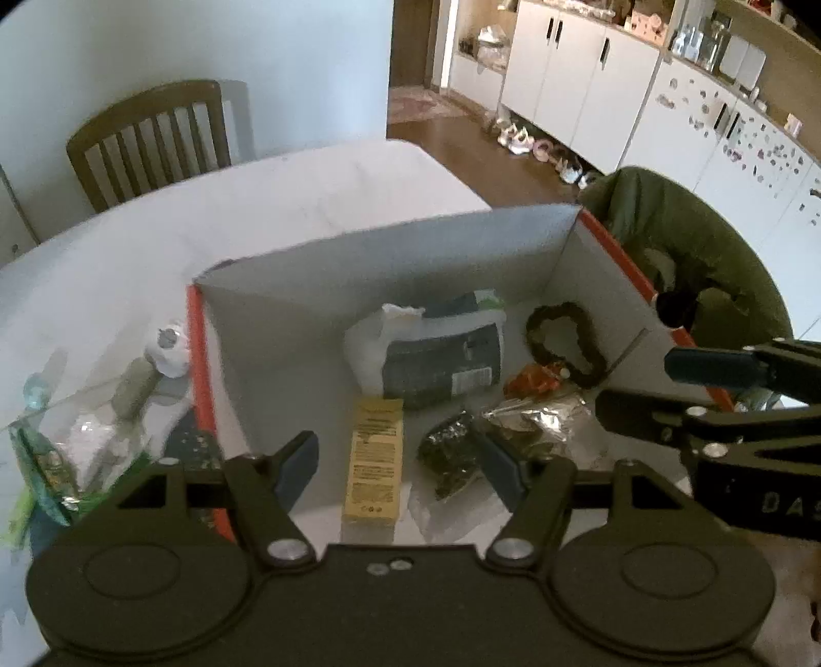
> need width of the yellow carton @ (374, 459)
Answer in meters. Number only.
0.031
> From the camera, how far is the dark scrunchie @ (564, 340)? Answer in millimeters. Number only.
298
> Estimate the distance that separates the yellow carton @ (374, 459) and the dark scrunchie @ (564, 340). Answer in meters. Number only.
0.184
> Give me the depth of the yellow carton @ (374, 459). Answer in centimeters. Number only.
22.0
